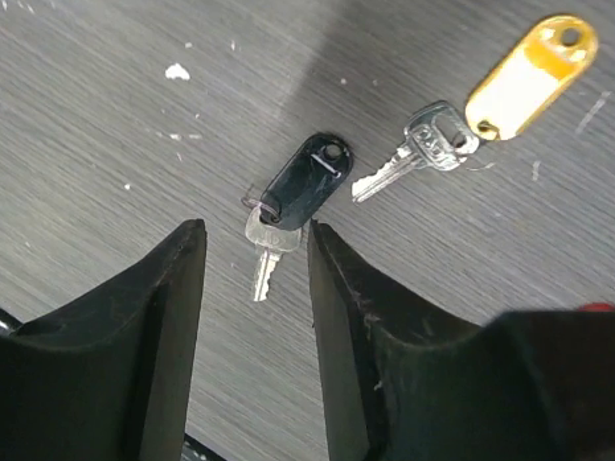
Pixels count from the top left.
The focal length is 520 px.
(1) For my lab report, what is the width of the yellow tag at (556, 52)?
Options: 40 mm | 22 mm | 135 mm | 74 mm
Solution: 22 mm
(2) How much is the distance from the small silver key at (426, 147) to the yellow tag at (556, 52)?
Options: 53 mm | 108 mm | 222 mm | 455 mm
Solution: 53 mm
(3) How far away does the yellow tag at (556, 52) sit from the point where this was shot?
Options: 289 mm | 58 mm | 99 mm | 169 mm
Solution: 169 mm
